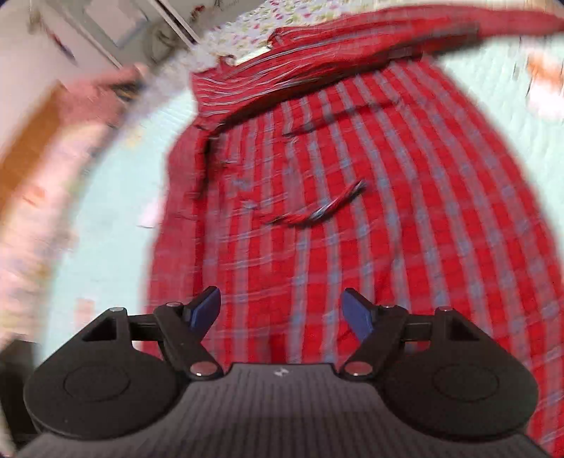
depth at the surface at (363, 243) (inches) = 8
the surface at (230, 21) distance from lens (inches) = 34
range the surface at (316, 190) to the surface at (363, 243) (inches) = 3
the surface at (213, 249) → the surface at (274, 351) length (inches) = 5
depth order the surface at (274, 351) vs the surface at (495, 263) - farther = surface at (274, 351)
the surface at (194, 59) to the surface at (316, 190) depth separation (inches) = 20
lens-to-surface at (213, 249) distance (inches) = 11
